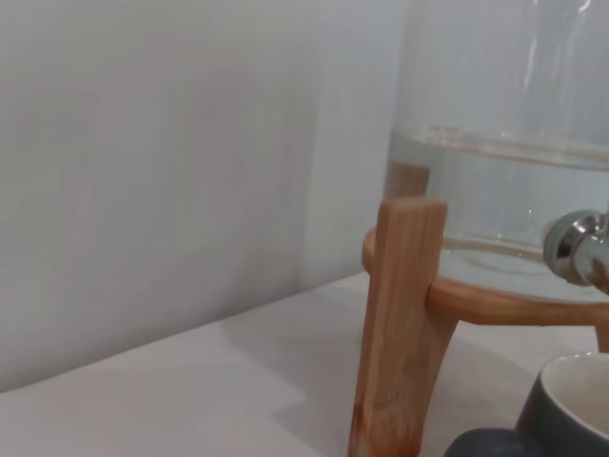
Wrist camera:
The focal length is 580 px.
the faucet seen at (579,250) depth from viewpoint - 9.9 in.
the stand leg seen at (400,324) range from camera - 10.8 in.
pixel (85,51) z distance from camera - 13.1 in.
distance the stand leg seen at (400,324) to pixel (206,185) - 8.2 in.
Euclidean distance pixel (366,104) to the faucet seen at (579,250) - 12.9 in.
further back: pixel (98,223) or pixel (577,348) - Pixel (577,348).
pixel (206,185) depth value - 16.8 in.
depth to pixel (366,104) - 21.6 in.
